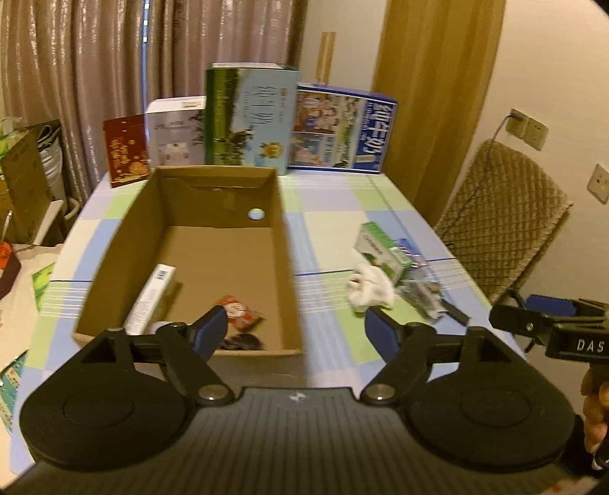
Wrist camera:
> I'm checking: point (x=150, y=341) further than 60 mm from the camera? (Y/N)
Y
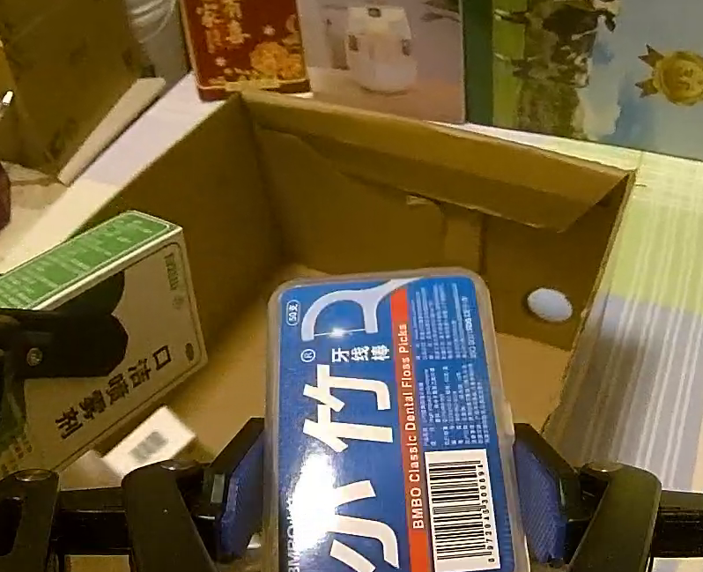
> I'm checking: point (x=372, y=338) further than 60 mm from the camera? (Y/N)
Y
